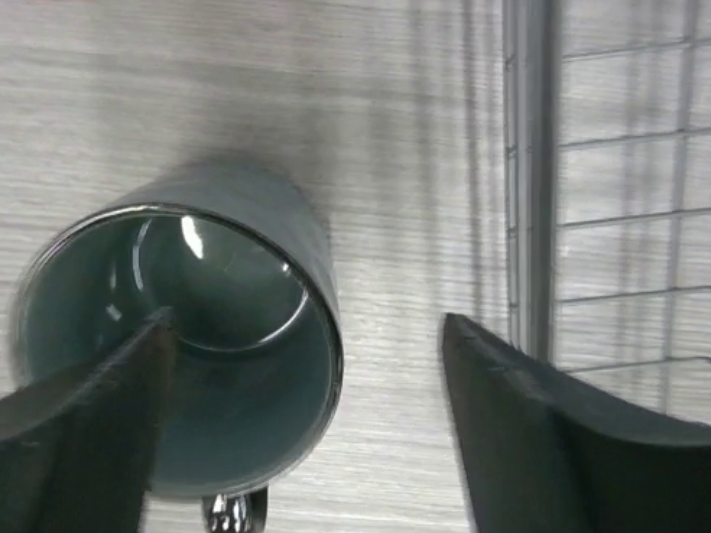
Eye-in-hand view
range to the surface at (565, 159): 23 centimeters
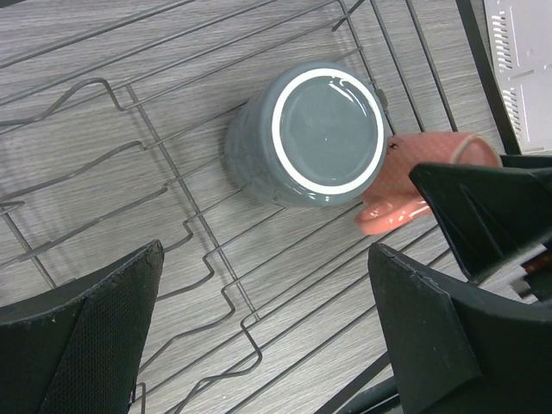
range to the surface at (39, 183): 24 centimeters
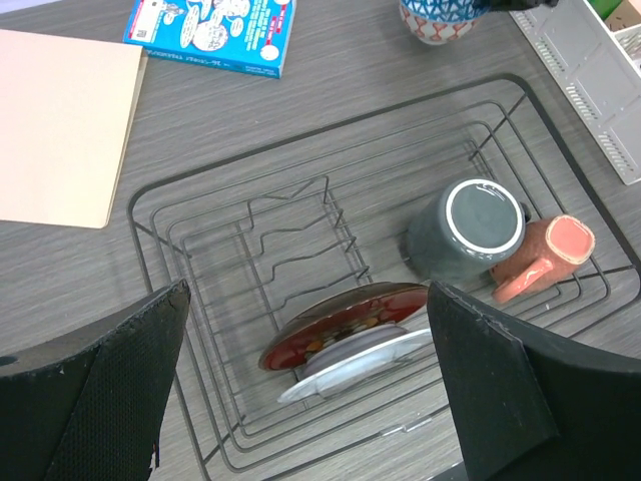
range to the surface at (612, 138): 50 centimeters
